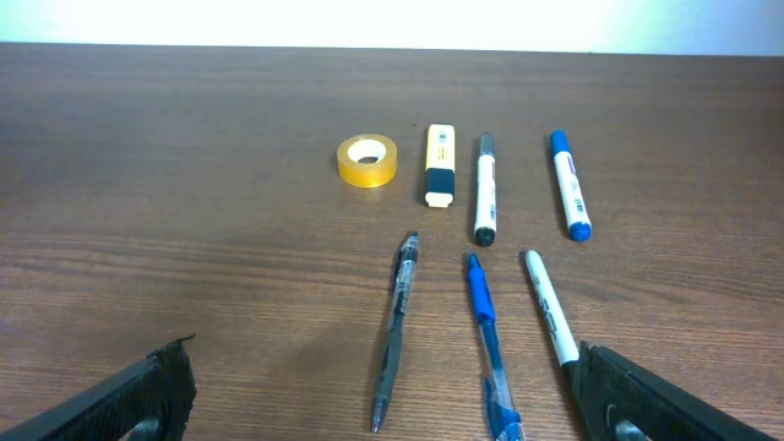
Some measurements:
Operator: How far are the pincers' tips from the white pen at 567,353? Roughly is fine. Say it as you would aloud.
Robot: Seventeen centimetres
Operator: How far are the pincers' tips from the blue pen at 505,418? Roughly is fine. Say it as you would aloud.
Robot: Fourteen centimetres
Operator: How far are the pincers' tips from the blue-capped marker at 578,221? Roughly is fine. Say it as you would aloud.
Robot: Twenty-five centimetres
